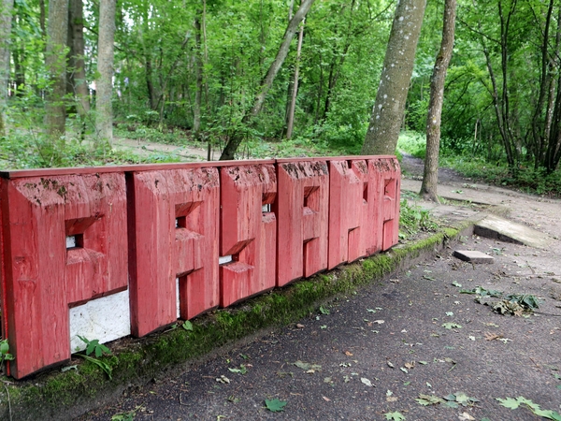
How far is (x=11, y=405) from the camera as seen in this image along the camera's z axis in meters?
1.86

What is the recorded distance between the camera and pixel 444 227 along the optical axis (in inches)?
253

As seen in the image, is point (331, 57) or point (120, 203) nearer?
point (120, 203)

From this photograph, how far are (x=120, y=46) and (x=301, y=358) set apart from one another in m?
20.8

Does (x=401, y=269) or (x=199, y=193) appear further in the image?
(x=401, y=269)

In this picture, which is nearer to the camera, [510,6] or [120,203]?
[120,203]

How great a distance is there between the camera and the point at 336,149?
1628 cm

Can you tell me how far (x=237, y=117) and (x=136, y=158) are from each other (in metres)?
2.47

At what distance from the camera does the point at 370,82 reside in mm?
19023

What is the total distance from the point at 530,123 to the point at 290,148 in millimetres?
9760

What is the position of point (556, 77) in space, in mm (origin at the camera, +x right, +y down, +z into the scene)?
(8043, -3881, 13482)

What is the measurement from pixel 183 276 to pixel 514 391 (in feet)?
6.77

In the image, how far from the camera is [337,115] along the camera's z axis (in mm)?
16752

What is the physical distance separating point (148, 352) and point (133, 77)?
22092mm

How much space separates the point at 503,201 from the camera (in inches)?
422

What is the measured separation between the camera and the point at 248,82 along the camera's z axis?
759cm

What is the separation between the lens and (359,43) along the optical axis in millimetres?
18589

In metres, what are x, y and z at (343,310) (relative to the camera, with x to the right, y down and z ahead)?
(0.54, 0.85, 3.91)

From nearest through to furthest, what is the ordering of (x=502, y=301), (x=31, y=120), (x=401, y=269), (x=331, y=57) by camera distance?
(x=502, y=301) < (x=401, y=269) < (x=31, y=120) < (x=331, y=57)

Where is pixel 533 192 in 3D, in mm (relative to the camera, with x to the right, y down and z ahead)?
(7081, -511, 12953)

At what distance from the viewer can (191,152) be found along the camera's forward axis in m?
12.3

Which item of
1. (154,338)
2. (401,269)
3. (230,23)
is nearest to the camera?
(154,338)

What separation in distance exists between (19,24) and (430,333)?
817 centimetres
